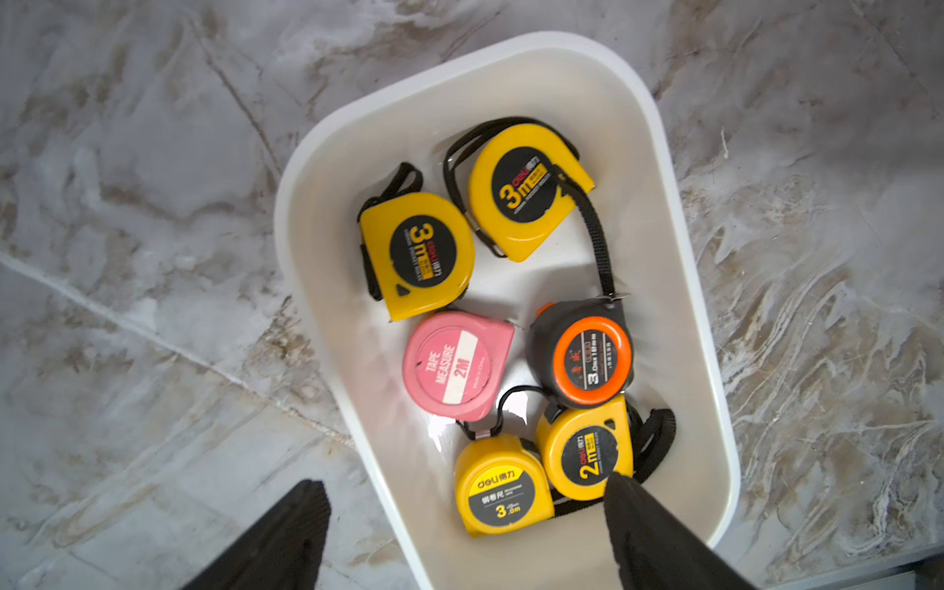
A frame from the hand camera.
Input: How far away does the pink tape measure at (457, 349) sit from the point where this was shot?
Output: Approximately 18.6 centimetres
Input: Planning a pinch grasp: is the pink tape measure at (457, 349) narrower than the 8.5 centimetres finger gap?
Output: Yes
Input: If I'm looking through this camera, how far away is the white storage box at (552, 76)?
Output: Approximately 13.7 centimetres
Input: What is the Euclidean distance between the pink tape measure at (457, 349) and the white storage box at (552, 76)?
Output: Approximately 12.9 centimetres
